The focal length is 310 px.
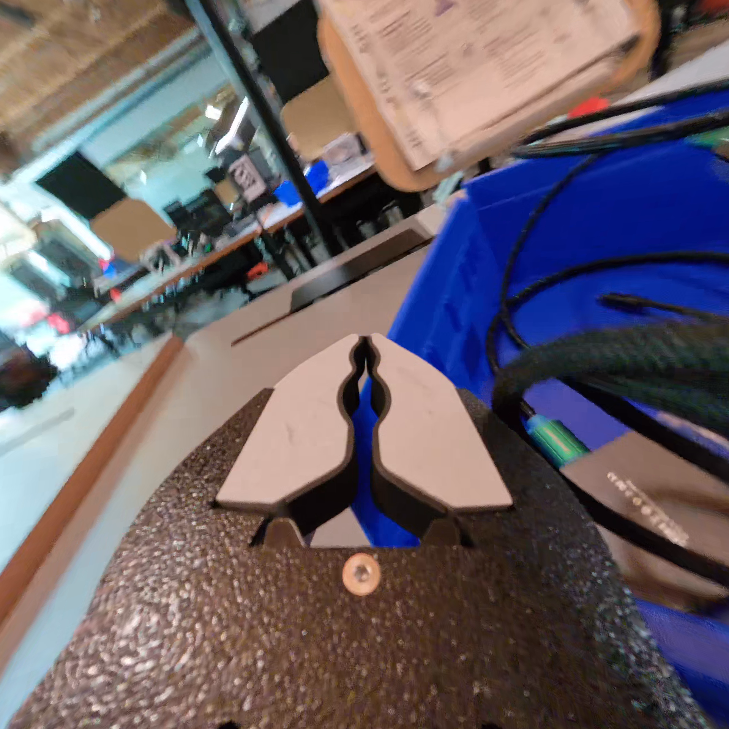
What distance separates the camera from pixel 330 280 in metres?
0.544

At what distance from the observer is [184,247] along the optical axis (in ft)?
6.252

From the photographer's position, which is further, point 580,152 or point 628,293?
point 628,293

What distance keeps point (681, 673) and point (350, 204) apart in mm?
1771

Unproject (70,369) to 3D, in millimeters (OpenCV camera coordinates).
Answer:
(-3956, 64, 4120)

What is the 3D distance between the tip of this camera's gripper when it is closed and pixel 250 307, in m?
0.554

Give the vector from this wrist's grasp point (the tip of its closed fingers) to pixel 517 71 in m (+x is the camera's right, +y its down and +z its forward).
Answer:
(0.176, -0.325, 0.207)

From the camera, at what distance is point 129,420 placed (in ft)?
1.524

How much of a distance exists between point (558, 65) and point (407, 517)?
0.510 meters

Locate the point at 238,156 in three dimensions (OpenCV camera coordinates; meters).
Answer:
(-0.575, -0.951, 1.397)

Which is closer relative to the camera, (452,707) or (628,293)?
(452,707)

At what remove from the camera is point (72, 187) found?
4.484ft

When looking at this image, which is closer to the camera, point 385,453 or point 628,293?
point 385,453

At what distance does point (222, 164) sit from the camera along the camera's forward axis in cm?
141.6

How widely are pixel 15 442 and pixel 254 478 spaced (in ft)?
2.646

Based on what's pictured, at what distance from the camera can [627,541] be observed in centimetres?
12.7

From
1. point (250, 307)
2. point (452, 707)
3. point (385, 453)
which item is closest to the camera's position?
point (452, 707)

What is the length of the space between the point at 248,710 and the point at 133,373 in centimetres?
65.5

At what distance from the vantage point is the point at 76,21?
3883 millimetres

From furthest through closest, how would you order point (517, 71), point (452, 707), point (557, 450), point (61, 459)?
point (61, 459), point (517, 71), point (557, 450), point (452, 707)

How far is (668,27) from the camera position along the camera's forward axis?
155.8 cm

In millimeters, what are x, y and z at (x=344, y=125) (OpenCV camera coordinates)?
(-92, -1111, 1419)

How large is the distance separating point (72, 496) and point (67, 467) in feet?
0.156

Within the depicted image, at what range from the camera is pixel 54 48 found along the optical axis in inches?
160.12

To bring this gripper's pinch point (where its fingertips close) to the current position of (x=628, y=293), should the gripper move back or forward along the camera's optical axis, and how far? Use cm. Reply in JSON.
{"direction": "forward", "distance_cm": 8.7}

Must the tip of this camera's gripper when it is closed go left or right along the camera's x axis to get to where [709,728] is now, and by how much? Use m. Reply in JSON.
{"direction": "right", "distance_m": 0.044}

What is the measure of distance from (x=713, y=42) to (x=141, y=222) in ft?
16.088
